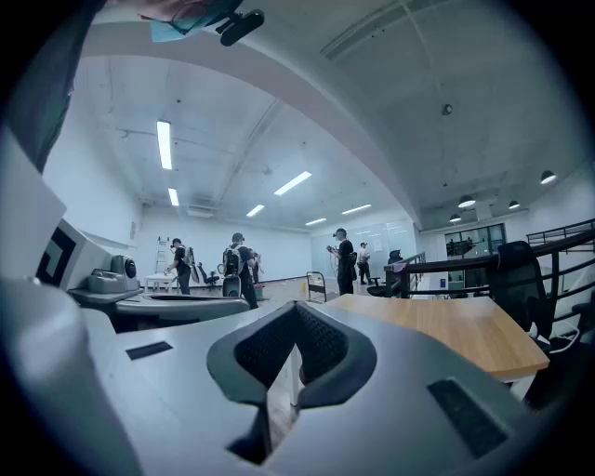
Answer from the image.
Checking: how far is the spot at pixel (345,194) from the spot at pixel (257,178)? Give it in centimetres. Spell it out.
Three hundred fifty-five centimetres
Estimate the distance between the camera and the spot at pixel (281,229). Give it in centimetres. Spell it out.
Seven hundred nine centimetres
What is the distance between the camera and the spot at pixel (257,178)? Give it in centimetres. Spell it out.
Four hundred two centimetres
